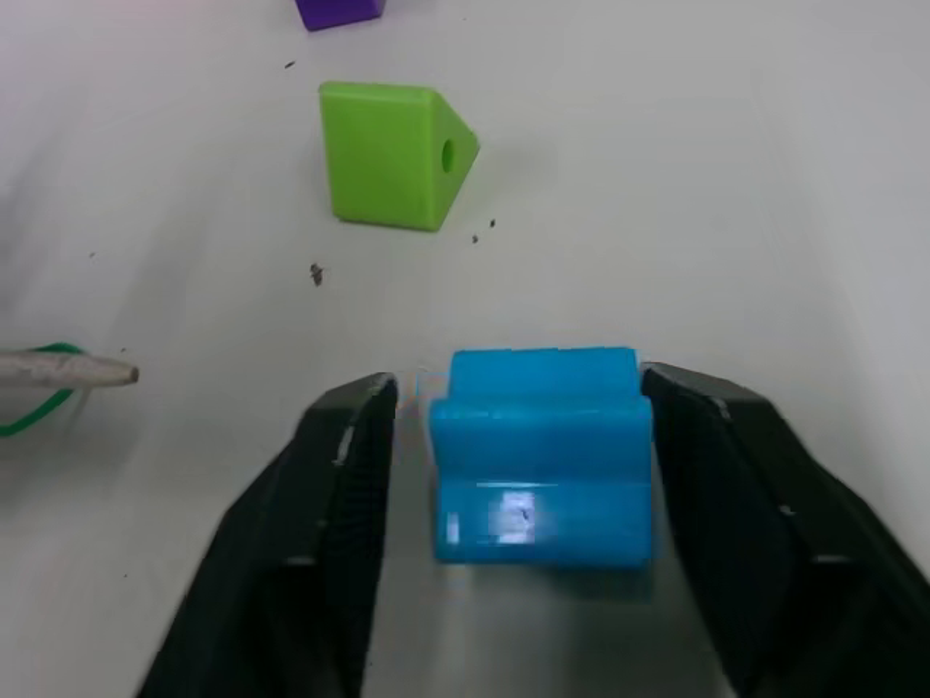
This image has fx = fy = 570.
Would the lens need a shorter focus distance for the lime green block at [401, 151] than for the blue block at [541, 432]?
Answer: no
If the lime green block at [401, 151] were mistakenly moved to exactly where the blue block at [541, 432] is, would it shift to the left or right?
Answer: right
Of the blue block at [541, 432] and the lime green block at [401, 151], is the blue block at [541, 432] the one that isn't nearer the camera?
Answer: no
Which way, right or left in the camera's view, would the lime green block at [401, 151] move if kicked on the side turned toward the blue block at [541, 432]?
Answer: left
